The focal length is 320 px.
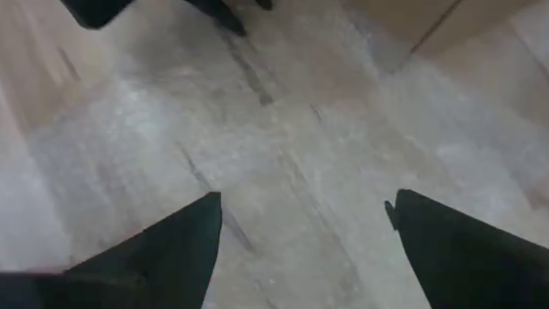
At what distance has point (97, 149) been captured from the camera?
24.8cm

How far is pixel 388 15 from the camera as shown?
0.827ft

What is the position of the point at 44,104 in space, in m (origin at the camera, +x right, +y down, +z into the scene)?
(-0.181, -0.040, 0.253)

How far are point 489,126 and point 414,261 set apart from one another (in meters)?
0.209

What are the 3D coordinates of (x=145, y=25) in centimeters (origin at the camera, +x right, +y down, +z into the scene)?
(-10.6, -10.7, 26.4)

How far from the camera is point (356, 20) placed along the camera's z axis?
26.5cm

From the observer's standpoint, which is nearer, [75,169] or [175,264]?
[175,264]

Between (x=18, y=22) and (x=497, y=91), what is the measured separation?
0.396 m

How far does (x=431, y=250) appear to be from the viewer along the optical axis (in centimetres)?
8.5

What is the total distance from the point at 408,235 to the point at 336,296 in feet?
0.507

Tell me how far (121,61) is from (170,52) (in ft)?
0.133

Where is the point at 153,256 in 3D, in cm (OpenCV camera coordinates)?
(-2.3, 2.0, 6.3)

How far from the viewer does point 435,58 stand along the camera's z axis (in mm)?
259

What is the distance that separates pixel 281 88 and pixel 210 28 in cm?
7.8

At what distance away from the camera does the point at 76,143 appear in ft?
0.814

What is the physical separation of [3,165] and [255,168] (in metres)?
0.192

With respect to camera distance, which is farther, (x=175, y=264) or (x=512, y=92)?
(x=512, y=92)

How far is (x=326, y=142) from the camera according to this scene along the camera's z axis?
24.9 cm

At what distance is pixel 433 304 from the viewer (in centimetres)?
8.5

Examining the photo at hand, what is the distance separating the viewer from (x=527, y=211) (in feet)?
0.788
